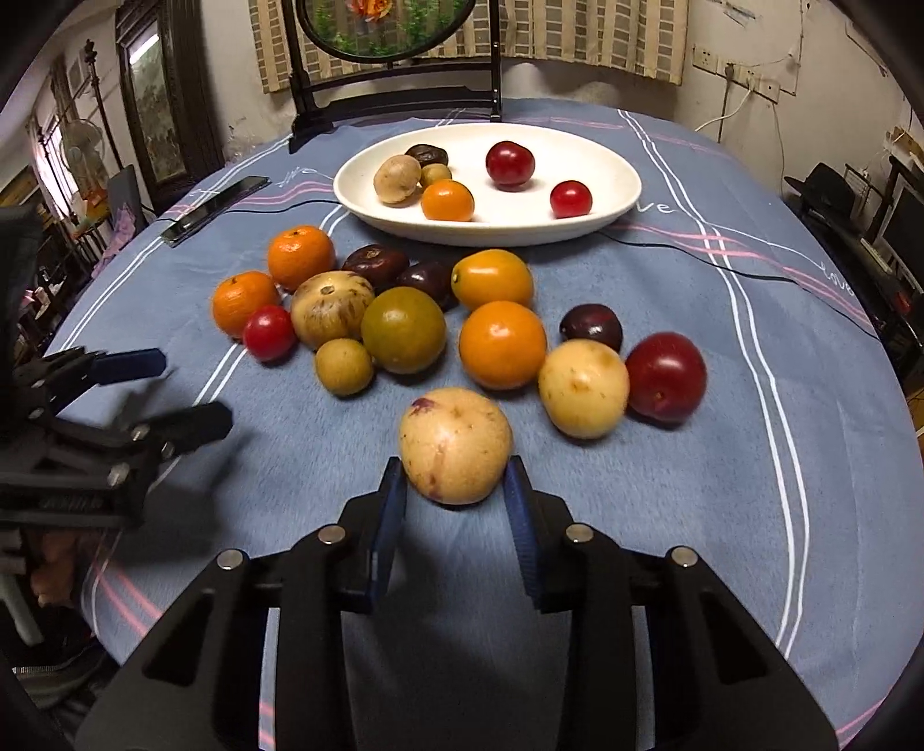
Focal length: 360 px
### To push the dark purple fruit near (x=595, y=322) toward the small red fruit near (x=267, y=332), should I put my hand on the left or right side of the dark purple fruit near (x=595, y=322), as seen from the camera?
right

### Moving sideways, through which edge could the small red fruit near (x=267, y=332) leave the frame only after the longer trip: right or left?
right

